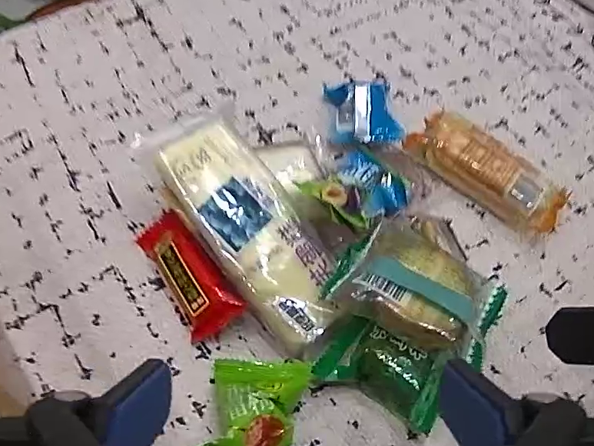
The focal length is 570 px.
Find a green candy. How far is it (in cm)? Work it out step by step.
Pixel: (257, 394)
Opposite edges: (217, 405), (292, 424)
Apparent span = √((292 − 217)² + (424 − 405)²) = 77 px
Actual span ≈ 3.4 cm
Distance from the camera = focal length × actual span ÷ apparent span = 570 × 3.4 ÷ 77 = 25.2 cm
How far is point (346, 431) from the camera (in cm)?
26.0
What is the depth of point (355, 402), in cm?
27.0
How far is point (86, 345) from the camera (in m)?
0.268
